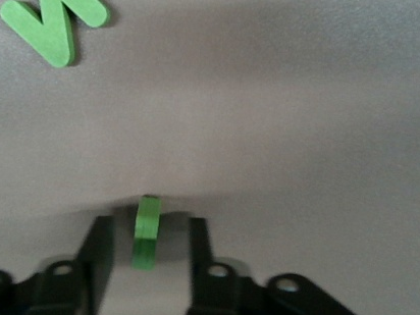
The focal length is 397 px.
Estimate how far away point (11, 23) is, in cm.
14.4
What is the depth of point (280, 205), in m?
0.161
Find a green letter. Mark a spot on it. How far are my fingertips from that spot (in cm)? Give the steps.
Where the fingertips would meet: pixel (149, 251), depth ≈ 16.4 cm
Green letter: pixel (146, 231), depth ≈ 14.6 cm
Ahead = object depth - fingertip depth = 14.6 - 16.4 = -1.8 cm
Right of the fingertips ≈ 0.0 cm
Down from the fingertips ≈ -1.5 cm
Total distance = √(ahead² + right² + down²) = √((-1.8)² + 0.0² + (-1.5)²) = 2.3 cm
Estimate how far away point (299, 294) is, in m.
0.106
